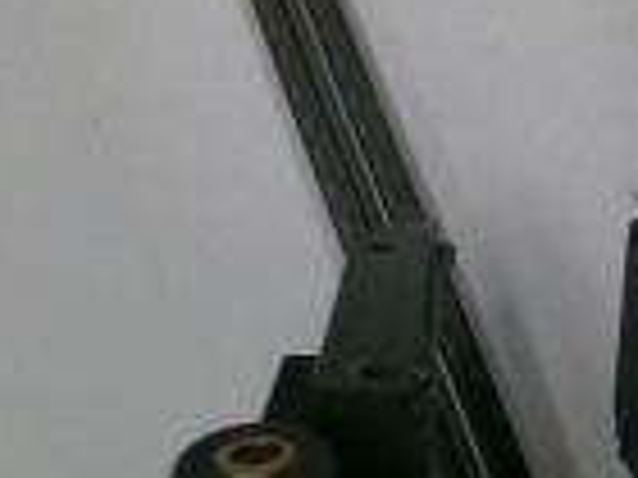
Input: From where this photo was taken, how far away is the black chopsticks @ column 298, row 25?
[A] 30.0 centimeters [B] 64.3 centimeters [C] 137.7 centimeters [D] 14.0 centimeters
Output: D
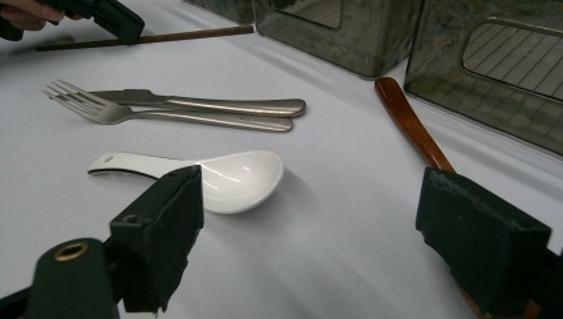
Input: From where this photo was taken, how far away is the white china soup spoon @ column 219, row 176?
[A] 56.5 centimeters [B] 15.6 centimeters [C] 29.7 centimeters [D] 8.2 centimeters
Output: B
